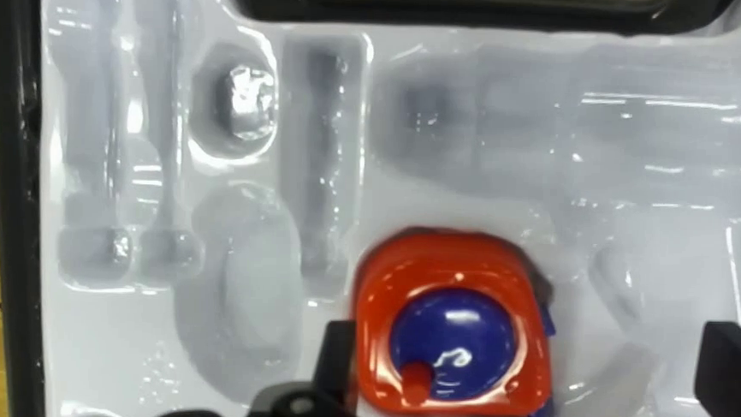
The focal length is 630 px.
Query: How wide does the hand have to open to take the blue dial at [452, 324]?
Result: 3cm
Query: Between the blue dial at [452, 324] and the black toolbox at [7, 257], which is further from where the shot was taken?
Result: the black toolbox
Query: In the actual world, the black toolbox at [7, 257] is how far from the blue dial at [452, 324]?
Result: 15cm
